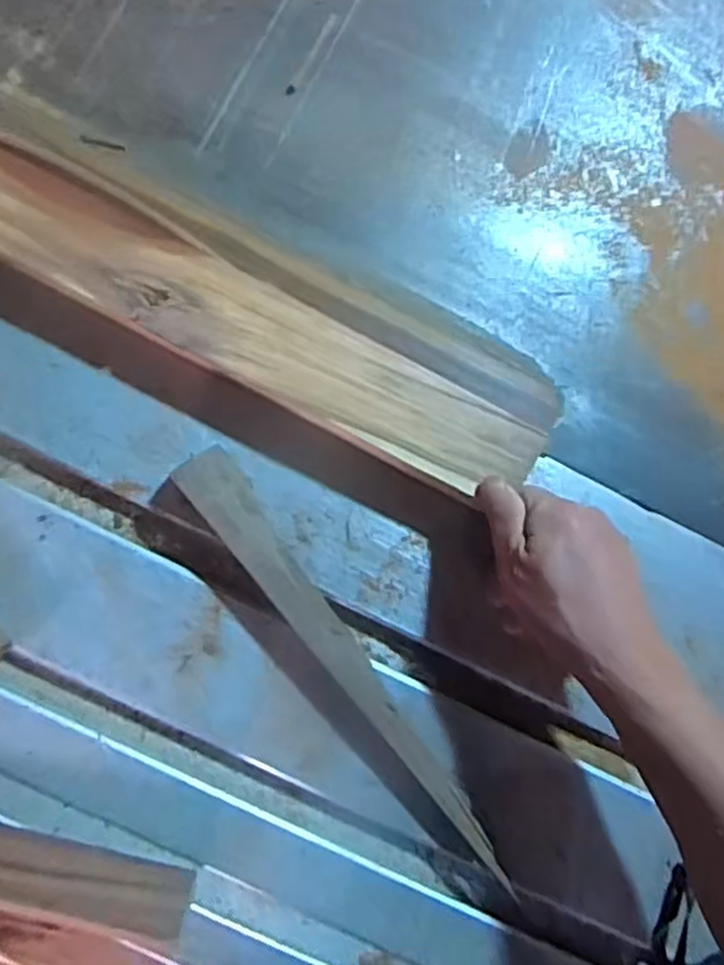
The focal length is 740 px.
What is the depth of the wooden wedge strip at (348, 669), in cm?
44.3
